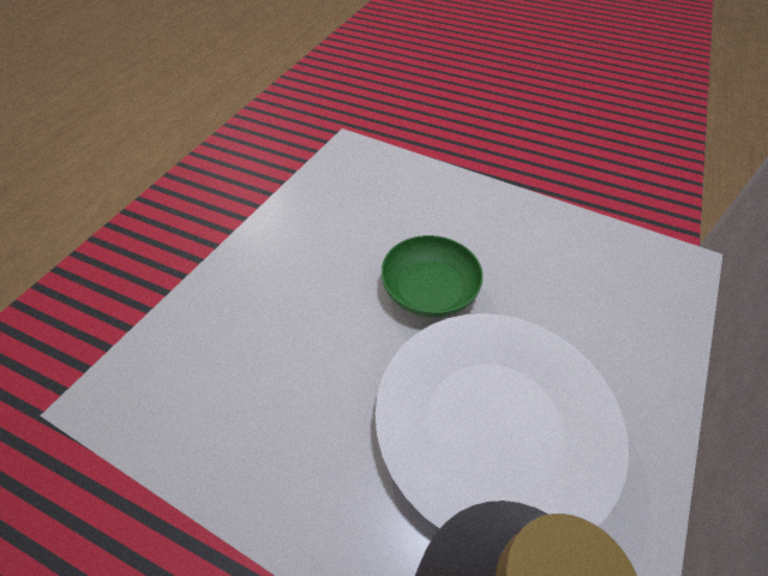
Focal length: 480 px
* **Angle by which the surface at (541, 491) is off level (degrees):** 26
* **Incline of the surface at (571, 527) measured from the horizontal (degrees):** 0
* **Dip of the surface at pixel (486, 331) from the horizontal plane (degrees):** 22
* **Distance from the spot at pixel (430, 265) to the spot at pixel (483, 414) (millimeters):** 137
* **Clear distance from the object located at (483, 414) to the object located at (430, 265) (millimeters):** 4
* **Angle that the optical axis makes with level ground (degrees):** 51
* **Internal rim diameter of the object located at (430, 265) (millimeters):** 78
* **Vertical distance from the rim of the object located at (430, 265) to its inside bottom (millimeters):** 17
